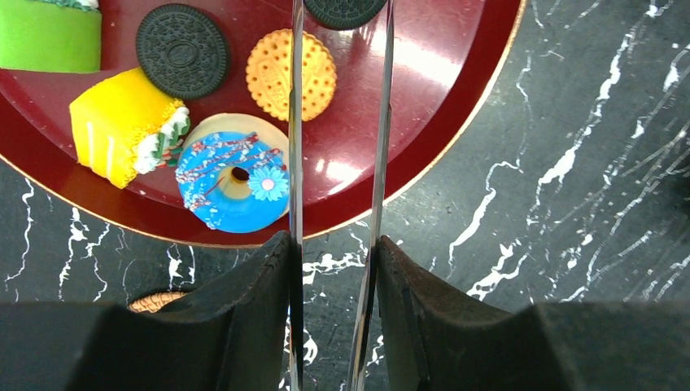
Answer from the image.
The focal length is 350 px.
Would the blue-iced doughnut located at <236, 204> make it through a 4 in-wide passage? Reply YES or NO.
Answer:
YES
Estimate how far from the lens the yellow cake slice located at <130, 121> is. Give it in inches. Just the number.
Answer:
6.5
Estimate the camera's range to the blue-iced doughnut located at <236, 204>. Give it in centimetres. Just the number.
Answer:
19.6
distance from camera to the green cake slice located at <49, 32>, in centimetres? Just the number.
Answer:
15.3
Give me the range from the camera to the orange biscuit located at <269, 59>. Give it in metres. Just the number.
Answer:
0.182
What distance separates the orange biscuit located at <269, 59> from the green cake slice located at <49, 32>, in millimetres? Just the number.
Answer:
96
